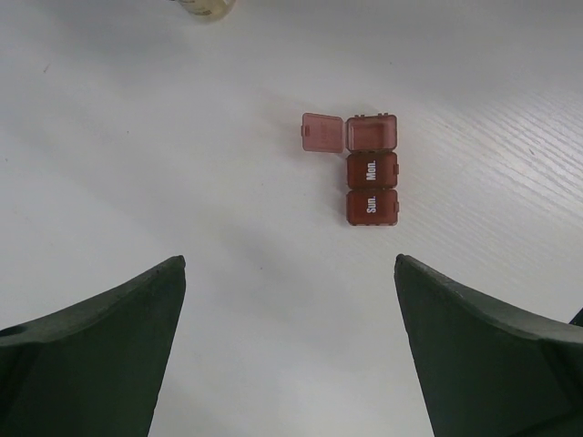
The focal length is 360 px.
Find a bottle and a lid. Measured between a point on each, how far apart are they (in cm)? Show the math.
Bottle: pixel (205, 15), depth ≈ 31.6 cm
Lid: pixel (322, 131), depth ≈ 26.8 cm
Gap across the image ≈ 15.4 cm
Depth gap = 31.6 − 26.8 = 4.8 cm
Distance = √(gap across the image² + depth gap²) = √(15.4² + 4.8²) = 16.1 cm
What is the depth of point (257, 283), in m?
0.33
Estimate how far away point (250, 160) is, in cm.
31.8
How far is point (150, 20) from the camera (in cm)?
32.9
